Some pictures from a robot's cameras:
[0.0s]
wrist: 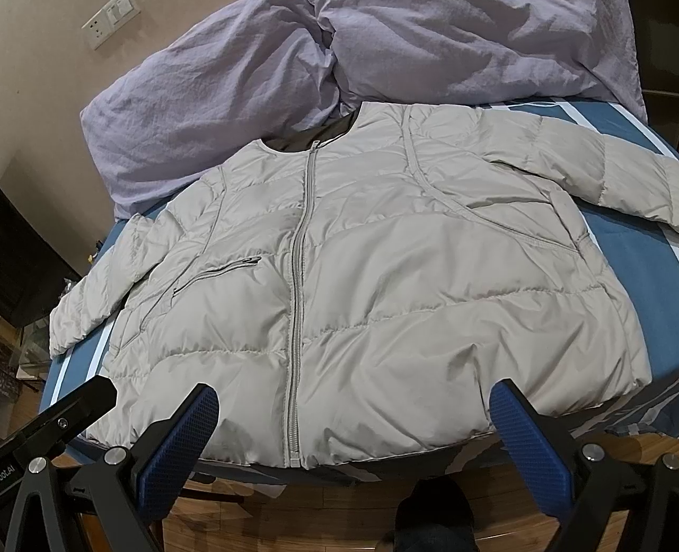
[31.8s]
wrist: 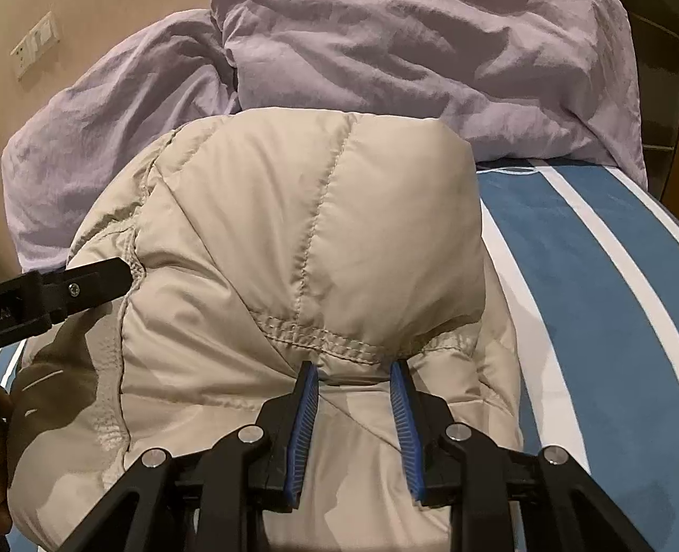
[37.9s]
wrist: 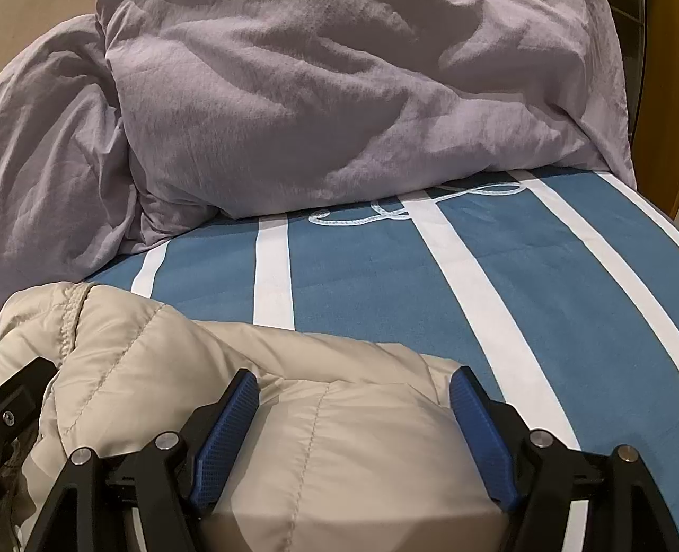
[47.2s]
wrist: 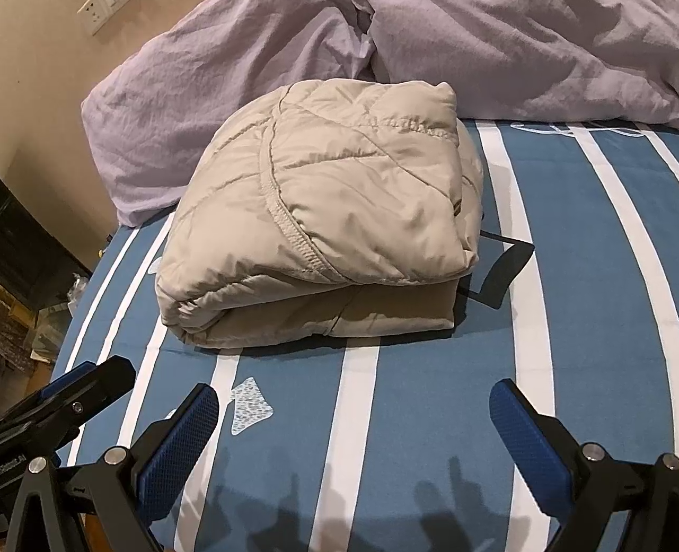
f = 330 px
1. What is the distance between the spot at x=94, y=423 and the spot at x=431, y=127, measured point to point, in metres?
0.52
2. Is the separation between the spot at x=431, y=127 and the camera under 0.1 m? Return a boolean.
false
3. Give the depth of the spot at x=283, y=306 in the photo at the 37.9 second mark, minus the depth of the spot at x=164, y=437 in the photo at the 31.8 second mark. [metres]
0.11
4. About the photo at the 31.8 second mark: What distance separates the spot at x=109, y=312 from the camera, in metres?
0.13
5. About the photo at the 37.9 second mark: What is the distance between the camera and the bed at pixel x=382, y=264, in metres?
0.24
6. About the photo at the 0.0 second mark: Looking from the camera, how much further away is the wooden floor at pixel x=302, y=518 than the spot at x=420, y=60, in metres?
0.40
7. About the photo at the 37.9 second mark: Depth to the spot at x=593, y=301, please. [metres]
0.18
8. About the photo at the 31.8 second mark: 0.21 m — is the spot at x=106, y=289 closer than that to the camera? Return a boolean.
true
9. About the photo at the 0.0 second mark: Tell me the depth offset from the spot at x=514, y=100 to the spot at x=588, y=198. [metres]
-0.20
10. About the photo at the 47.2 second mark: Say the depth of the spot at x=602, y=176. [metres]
0.27
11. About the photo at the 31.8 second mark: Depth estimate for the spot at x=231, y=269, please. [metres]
0.12
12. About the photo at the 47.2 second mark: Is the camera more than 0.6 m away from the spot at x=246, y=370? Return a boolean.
false
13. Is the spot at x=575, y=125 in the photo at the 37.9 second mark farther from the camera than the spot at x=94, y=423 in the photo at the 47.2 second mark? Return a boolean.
false
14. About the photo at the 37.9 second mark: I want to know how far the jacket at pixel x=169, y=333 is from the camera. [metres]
0.12
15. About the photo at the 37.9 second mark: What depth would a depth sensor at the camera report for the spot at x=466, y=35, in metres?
0.22
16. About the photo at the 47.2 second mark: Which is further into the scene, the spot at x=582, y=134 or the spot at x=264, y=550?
spot at x=582, y=134
